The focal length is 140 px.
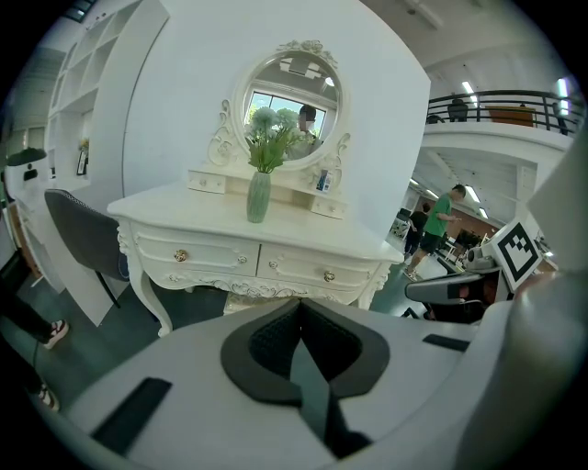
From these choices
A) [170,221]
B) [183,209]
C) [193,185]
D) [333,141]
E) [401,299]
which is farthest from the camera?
[401,299]

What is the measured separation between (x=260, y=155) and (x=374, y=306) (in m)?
1.65

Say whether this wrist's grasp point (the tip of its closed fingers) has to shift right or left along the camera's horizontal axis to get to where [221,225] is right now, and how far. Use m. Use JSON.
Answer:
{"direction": "left", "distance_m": 0.191}

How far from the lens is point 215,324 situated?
0.06 meters

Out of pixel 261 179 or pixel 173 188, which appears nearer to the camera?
pixel 261 179

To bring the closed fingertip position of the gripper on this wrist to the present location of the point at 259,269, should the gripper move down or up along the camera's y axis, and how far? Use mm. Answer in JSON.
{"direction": "down", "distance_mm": 53}

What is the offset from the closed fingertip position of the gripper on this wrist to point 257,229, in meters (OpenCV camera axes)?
(-0.106, -0.059, 0.233)

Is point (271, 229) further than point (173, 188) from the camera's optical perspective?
No

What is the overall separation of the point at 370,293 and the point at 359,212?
19.94 inches

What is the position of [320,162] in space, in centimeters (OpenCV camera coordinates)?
(11.7, -34.4, 63.0)

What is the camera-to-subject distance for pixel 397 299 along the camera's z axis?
55.24 inches

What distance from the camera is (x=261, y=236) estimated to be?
331mm

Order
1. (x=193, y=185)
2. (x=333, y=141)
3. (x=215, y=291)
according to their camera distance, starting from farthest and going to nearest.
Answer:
(x=215, y=291)
(x=333, y=141)
(x=193, y=185)

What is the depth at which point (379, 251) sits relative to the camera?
0.44 meters

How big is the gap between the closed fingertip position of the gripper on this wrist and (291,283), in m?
0.32

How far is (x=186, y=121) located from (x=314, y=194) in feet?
2.42

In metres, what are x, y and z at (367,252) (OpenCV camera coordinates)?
(0.218, 0.064, 0.397)

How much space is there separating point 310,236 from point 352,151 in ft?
1.91

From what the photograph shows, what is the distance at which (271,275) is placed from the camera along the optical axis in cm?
39.3

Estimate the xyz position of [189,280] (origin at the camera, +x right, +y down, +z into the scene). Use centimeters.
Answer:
(-33.0, 15.0, 35.4)

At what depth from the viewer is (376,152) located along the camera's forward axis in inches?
26.64

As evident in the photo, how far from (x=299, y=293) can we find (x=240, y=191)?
0.51m

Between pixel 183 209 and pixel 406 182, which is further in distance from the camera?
pixel 406 182

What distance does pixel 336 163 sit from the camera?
2.135 feet

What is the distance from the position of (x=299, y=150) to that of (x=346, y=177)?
0.30 m

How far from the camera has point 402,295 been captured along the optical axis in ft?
4.93

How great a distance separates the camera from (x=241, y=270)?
1.223ft
